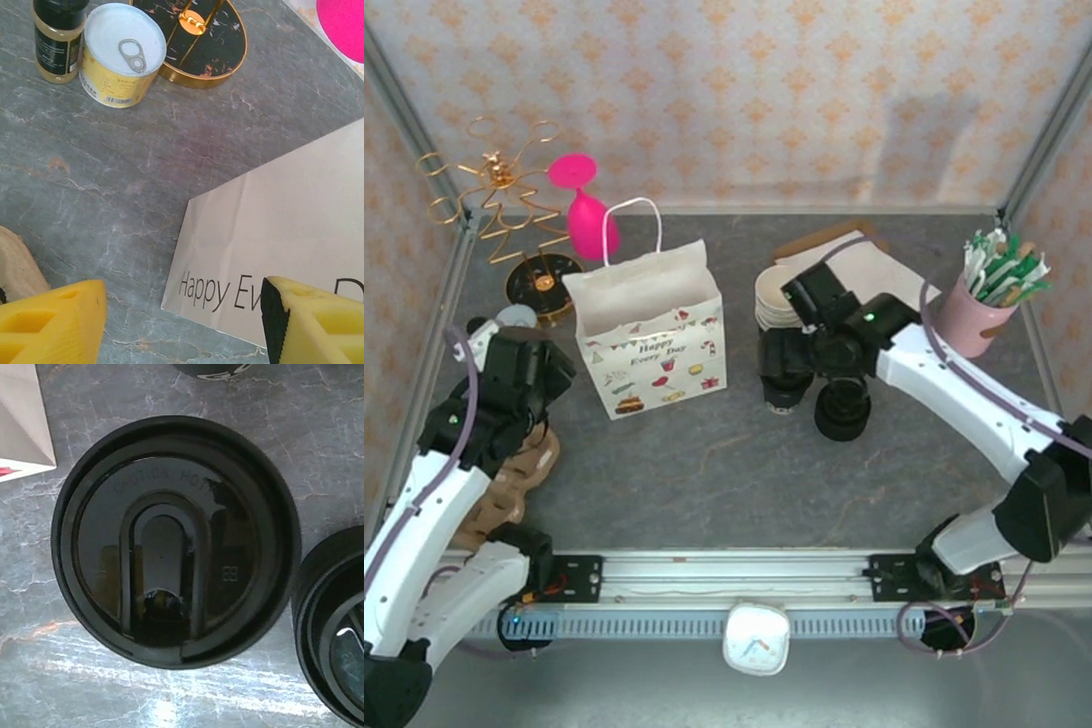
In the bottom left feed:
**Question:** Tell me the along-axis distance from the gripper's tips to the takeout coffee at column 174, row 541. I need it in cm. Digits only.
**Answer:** 4.7

